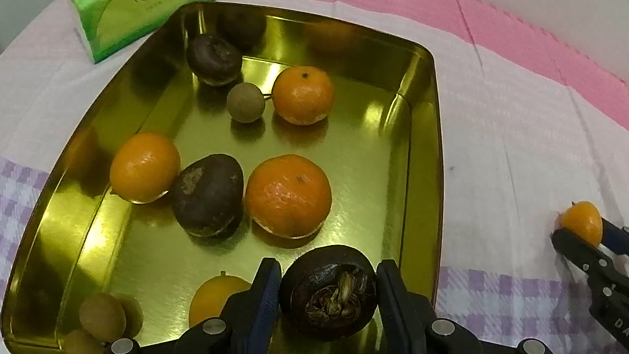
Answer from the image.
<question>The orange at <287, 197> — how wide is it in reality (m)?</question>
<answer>0.040 metres</answer>
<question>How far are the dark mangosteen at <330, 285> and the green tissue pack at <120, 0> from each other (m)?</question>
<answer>0.260 metres</answer>
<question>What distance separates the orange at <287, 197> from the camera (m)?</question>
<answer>0.137 metres</answer>
